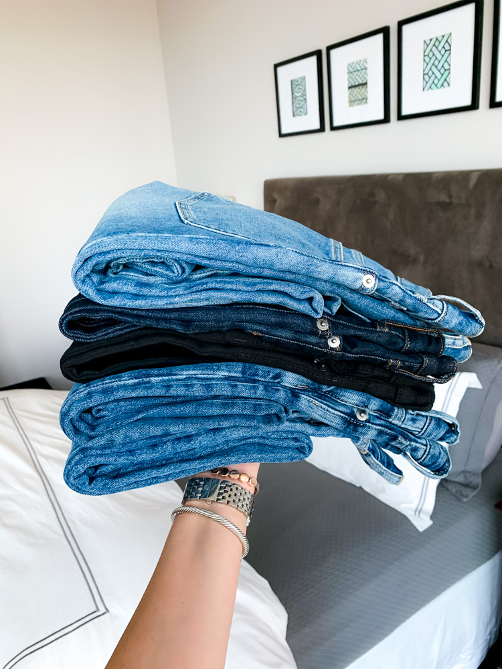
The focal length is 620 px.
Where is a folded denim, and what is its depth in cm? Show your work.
Position in the image: (243, 265)
Edges: (89, 238), (480, 315)
Size in the image = √((480 − 89)² + (315 − 238)²) = 399 px
Physical size ≈ 30.8 cm
Distance = focal length × physical size ÷ size in the image = 620 × 30.8 ÷ 399 = 47.9 cm
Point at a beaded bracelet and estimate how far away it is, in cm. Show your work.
Position in the image: (237, 475)
Edges: (211, 469), (259, 486)
Size in the image = √((259 − 211)² + (486 − 469)²) = 51 px
Physical size ≈ 4.5 cm
Distance = focal length × physical size ÷ size in the image = 620 × 4.5 ÷ 51 = 54.7 cm
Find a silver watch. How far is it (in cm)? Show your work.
Position in the image: (220, 494)
Edges: (186, 485), (254, 502)
Size in the image = √((254 − 186)² + (502 − 485)²) = 70 px
Physical size ≈ 6.0 cm
Distance = focal length × physical size ÷ size in the image = 620 × 6.0 ÷ 70 = 53.1 cm
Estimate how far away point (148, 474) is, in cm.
53.4
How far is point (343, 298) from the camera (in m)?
0.502
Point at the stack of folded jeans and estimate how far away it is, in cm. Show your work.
Position in the image: (247, 346)
Edges: (59, 326), (464, 359)
Size in the image = √((464 − 59)² + (359 − 326)²) = 406 px
Physical size ≈ 33.2 cm
Distance = focal length × physical size ÷ size in the image = 620 × 33.2 ÷ 406 = 50.7 cm
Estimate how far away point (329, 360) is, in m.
0.506
